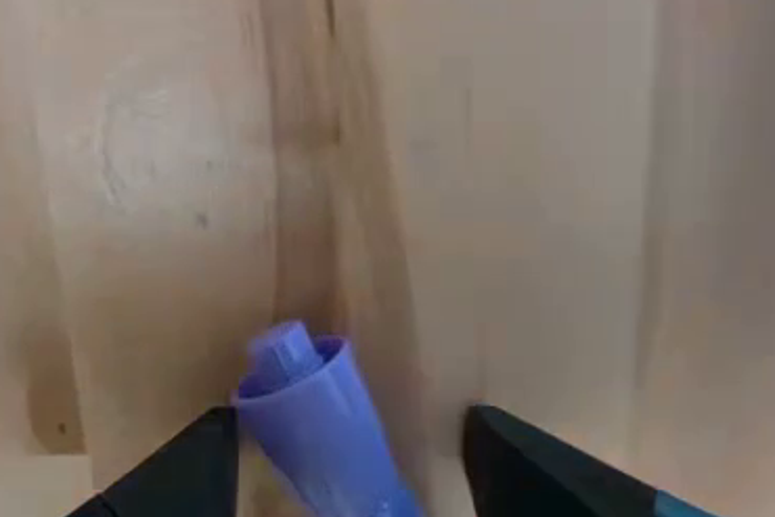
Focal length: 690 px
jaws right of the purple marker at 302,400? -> yes
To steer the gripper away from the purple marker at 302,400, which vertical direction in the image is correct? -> down
